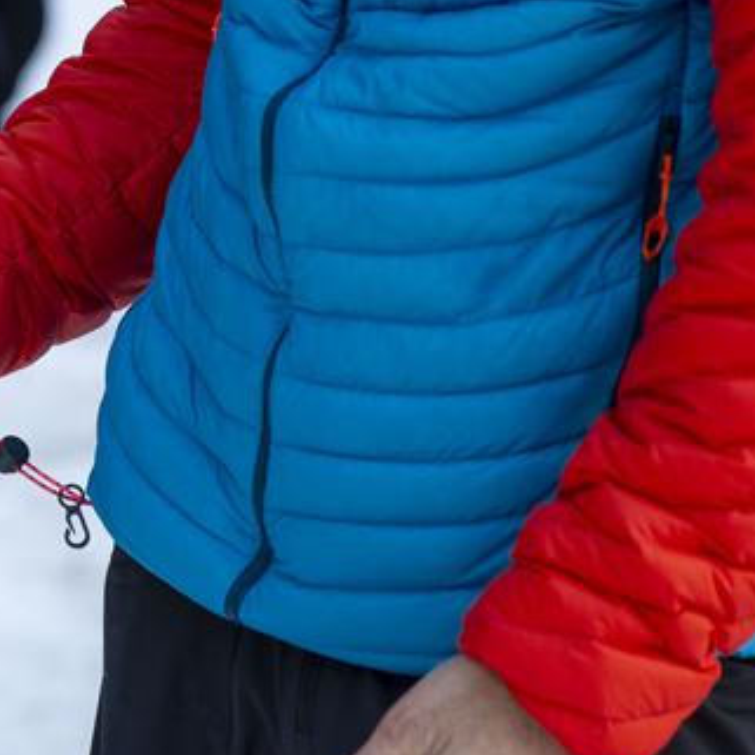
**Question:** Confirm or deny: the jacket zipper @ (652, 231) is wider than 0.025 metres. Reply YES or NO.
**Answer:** NO

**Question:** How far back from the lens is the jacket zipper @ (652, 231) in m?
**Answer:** 1.33 metres

